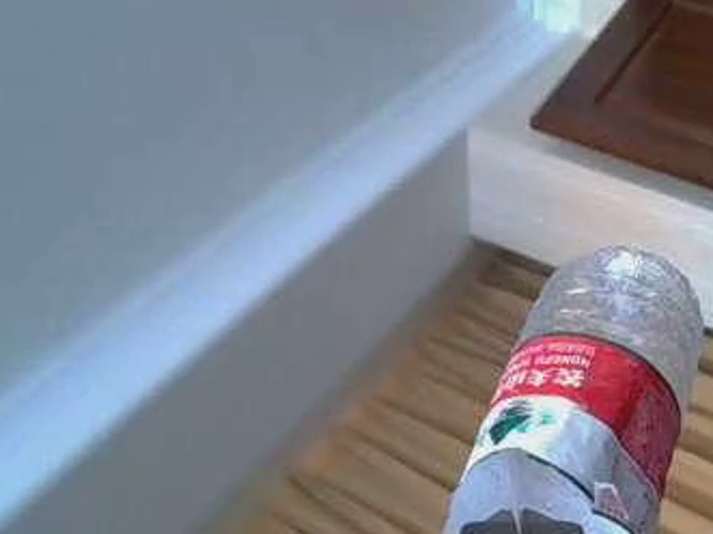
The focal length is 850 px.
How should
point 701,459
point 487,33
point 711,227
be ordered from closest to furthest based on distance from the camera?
point 711,227
point 701,459
point 487,33

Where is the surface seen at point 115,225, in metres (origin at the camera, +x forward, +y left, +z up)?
(2.028, 0.536, 0.090)

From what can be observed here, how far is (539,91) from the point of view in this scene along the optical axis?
8.899ft

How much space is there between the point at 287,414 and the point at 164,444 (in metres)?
0.487

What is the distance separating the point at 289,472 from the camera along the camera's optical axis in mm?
2690

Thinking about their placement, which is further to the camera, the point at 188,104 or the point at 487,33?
the point at 487,33

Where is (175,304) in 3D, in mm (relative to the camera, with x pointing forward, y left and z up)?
(2158, 434, -96)

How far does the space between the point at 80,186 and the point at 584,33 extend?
1.851m

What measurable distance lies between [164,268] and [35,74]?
0.602 metres

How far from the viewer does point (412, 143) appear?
8.422 ft

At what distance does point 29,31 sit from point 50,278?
0.526 metres

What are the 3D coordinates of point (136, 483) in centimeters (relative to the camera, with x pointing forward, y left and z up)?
(204.6, 51.0, -51.2)

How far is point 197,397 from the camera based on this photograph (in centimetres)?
209.4

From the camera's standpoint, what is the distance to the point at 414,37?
2.647m

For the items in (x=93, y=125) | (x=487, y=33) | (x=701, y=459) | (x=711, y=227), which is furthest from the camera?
(x=487, y=33)

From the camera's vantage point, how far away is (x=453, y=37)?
280.5cm

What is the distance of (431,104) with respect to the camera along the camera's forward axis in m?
2.719

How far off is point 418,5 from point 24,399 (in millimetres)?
1543

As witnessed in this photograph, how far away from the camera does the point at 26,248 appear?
1.873 meters

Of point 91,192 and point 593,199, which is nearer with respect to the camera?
point 91,192

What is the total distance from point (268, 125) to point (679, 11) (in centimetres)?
130.4

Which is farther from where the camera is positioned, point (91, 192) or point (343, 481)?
point (343, 481)

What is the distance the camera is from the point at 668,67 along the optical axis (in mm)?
2393
